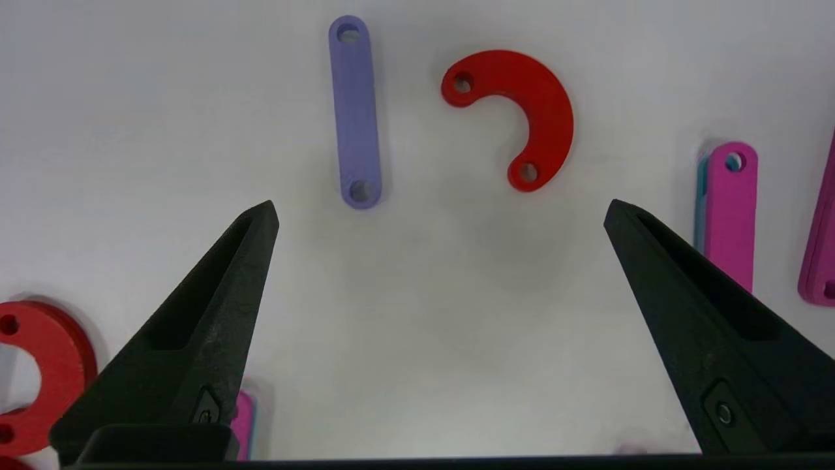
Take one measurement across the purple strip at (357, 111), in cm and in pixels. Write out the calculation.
Actual size ≈ 1.9 cm
Edge pixels: (335, 114), (376, 110)
Apparent size = √((376 − 335)² + (114 − 110)²) = 41 px
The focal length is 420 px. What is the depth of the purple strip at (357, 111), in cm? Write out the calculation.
Distance = focal length × actual size ÷ apparent size = 420 × 1.9 ÷ 41 = 19.5 cm
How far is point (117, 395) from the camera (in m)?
0.065
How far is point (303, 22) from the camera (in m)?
0.199
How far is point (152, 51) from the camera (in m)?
0.199
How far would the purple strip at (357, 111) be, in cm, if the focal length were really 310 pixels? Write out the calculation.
Distance = focal length × actual size ÷ apparent size = 310 × 1.9 ÷ 41 = 14.4 cm
